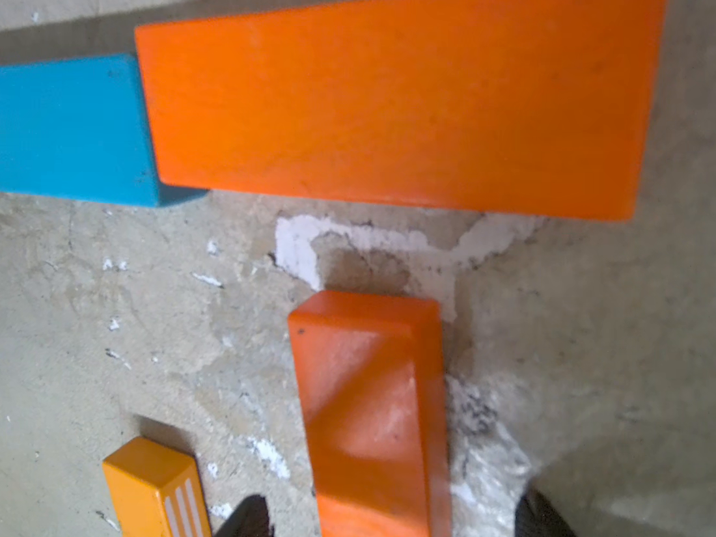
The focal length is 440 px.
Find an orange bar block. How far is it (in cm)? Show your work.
Position in the image: (150, 472)
Edge pixels: (122, 531), (206, 507)
Size in pixels = sqrt((206 - 122)^2 + (531 - 507)^2) = 87 px
True size ≈ 3.0 cm
Distance from the camera = focal length * true size / size in pixels = 440 * 3.0 / 87 = 15.2 cm
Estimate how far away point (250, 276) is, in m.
0.11
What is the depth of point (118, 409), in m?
0.16
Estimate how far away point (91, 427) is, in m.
0.17
